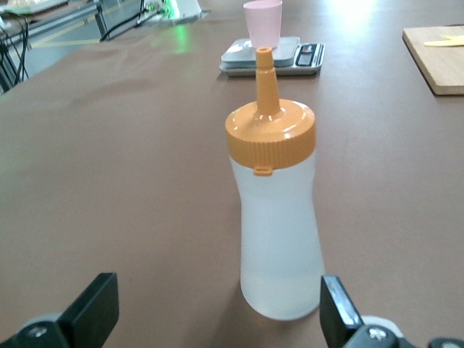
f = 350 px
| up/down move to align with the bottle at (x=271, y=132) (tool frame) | 7.0 cm up |
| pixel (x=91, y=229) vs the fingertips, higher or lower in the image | higher |
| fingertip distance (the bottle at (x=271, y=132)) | 8.0 cm |
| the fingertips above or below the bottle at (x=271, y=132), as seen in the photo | below |
